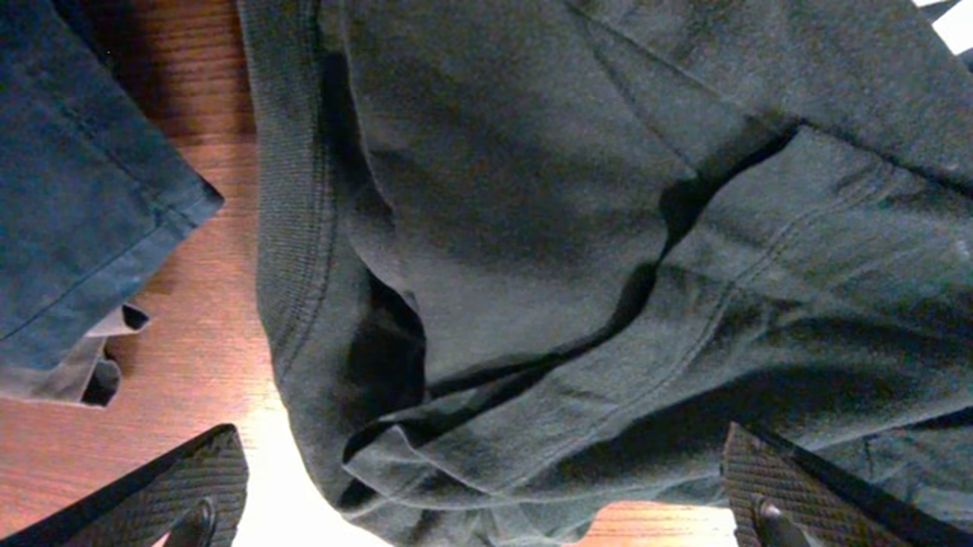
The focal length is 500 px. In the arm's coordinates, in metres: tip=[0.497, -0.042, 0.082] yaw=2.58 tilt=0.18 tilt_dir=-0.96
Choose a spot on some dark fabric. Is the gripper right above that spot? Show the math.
Dark fabric: at (616, 199)
Spot straight below the gripper: (510, 345)
Offset right in the image: about 0.025 m
Offset up in the image: about 0.037 m
Image right, in the arm's axes = (cos(yaw), sin(yaw)) = (cos(2.58), sin(2.58)) = (-0.846, 0.533)
Image up, in the arm's axes = (-sin(yaw), cos(yaw)) = (-0.533, -0.846)
Move = offset right * image right + offset up * image up = 0.025 * (-0.846, 0.533) + 0.037 * (-0.533, -0.846) = (-0.041, -0.018) m
New position = tip + move = (0.497, -0.042) + (-0.041, -0.018) = (0.456, -0.060) m
Distance to move = sqrt((-0.041)^2 + (-0.018)^2) = 0.045 m
Lined up (within 0.02 m)? 0.045 >= 0.02, so no
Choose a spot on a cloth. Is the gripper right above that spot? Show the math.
Cloth: at (107, 198)
Spot straight below the gripper: (510, 345)
Offset right in the image: about -0.105 m
Offset up in the image: about 0.037 m
Image right, in the arm's axes = (cos(yaw), sin(yaw)) = (cos(2.58), sin(2.58)) = (-0.846, 0.533)
Image up, in the arm's axes = (-sin(yaw), cos(yaw)) = (-0.533, -0.846)
Move = offset right * image right + offset up * image up = -0.105 * (-0.846, 0.533) + 0.037 * (-0.533, -0.846) = (0.069, -0.087) m
New position = tip + move = (0.497, -0.042) + (0.069, -0.087) = (0.566, -0.129) m
Distance to move = sqrt(0.069^2 + (-0.087)^2) = 0.111 m
Lined up (within 0.02 m)? 0.111 >= 0.02, so no
